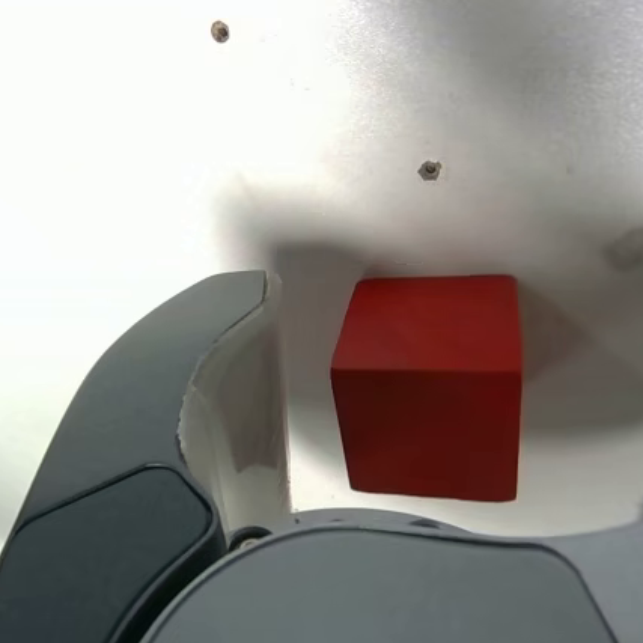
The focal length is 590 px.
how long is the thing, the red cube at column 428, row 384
Approximately 2.1 inches.
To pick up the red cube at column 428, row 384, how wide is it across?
That'd be about 1.5 inches.
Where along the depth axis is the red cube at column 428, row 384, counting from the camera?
4.7 inches.
